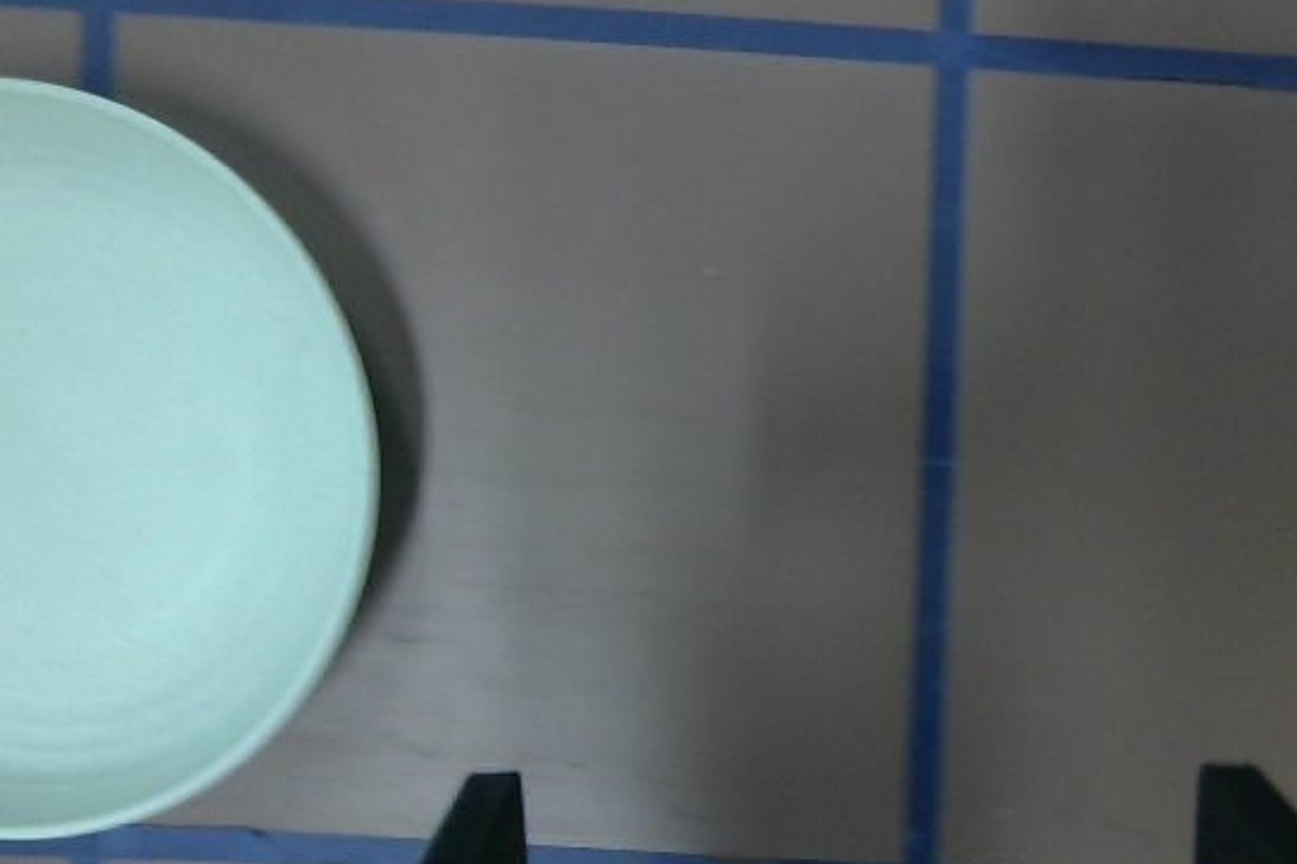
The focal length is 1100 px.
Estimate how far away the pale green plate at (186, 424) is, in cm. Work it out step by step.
Physical size ~ 17.0 cm
Edge pixels: (189, 144), (189, 796)
Size in pixels = 796 - 144 = 652 px
Depth = focal length * physical size / size in pixels = 1100 * 17.0 / 652 = 28.7 cm
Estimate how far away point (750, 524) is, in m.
0.316
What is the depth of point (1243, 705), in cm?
32.1
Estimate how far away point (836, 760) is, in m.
0.319
